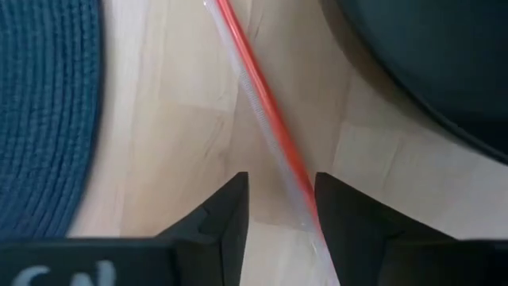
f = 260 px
Locate a black bowl and estimate the distance from the camera (inches).
Answer: (x=444, y=64), 4.4 in
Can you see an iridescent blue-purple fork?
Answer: no
Distance, please: fingertips to the straw @ (x=270, y=119). Answer in inches.
Answer: roughly 1.3 in
